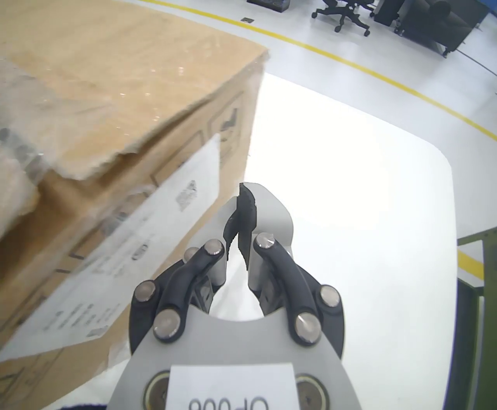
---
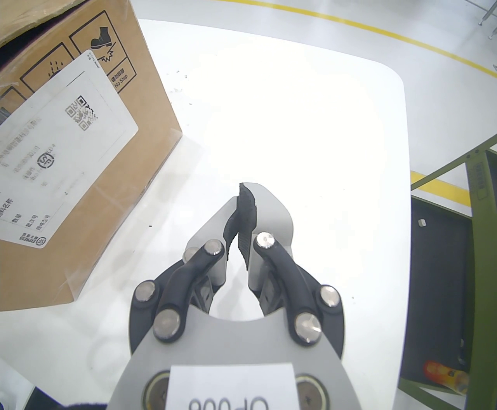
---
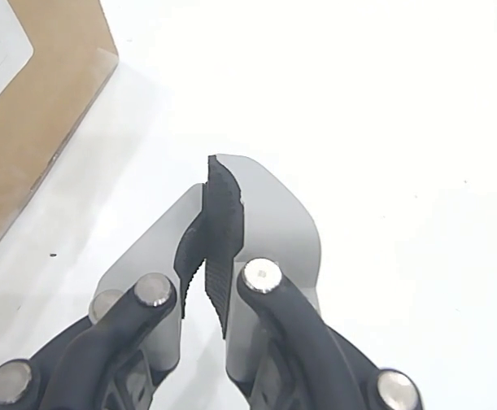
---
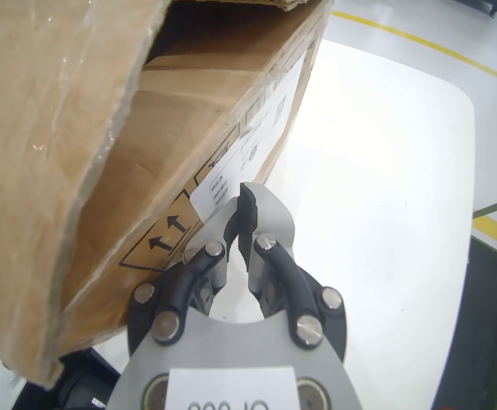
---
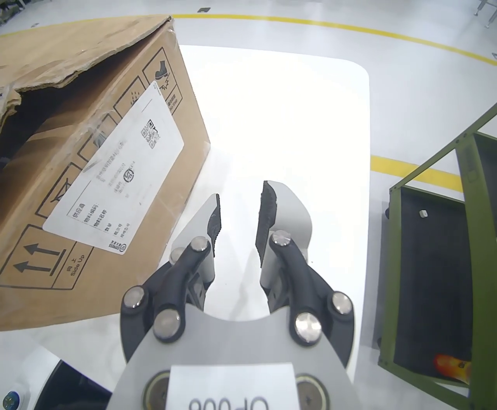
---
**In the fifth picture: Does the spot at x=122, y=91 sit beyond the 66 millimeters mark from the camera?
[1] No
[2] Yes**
2

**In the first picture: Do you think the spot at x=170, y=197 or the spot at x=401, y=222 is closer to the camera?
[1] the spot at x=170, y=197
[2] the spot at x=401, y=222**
1

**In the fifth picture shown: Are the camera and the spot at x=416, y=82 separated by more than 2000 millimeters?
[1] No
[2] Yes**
1

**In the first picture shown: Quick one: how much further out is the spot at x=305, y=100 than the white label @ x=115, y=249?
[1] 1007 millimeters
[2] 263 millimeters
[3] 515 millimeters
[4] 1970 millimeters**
2

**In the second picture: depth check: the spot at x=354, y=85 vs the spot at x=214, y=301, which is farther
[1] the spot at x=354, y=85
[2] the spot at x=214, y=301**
1

